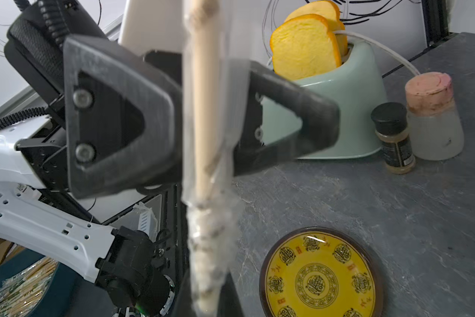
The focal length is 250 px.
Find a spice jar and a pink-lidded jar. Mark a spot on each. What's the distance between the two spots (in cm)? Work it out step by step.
Spice jar: at (390, 112), depth ≈ 34.9 cm
Pink-lidded jar: at (435, 122), depth ≈ 34.5 cm
Difference across the image ≈ 6.1 cm
Depth difference = 34.9 - 34.5 = 0.4 cm
Total distance = sqrt(difference across the image^2 + depth difference^2) = sqrt(6.1^2 + 0.4^2) = 6.1 cm
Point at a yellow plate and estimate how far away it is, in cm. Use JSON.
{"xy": [319, 285], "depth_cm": 33.4}
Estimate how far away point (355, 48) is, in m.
0.389
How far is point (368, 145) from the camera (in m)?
0.406
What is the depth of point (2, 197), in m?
0.342
